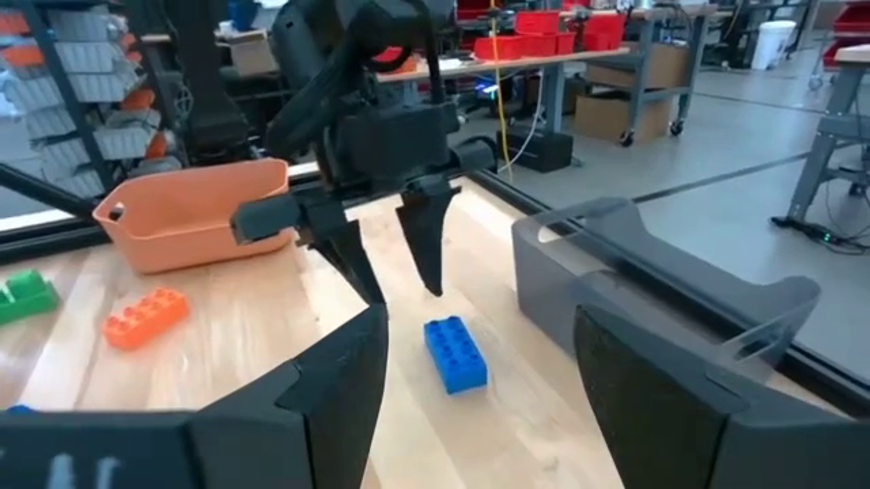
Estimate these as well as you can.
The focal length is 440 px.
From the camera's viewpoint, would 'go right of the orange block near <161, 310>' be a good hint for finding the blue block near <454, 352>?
yes
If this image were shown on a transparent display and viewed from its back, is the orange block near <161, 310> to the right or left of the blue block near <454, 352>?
right
